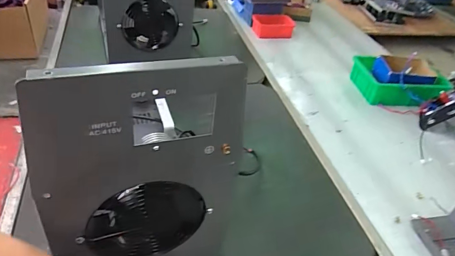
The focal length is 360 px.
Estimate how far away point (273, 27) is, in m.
1.327
